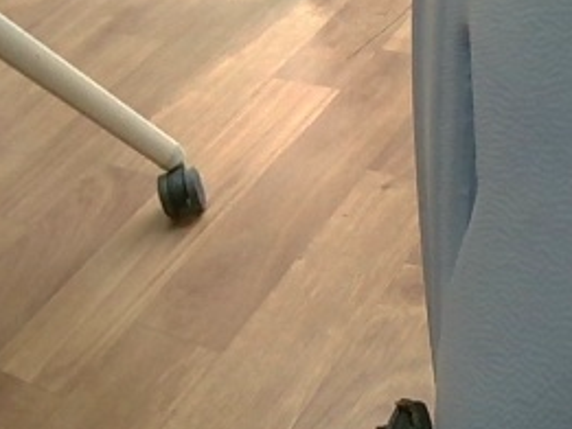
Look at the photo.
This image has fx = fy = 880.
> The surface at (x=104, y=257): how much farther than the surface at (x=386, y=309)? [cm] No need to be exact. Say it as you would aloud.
Sixteen centimetres
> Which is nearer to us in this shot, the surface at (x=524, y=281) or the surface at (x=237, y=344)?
The surface at (x=524, y=281)
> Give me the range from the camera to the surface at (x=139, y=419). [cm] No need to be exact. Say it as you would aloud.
Seventy-seven centimetres
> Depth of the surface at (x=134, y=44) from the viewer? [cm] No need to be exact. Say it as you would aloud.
One hundred thirty-two centimetres
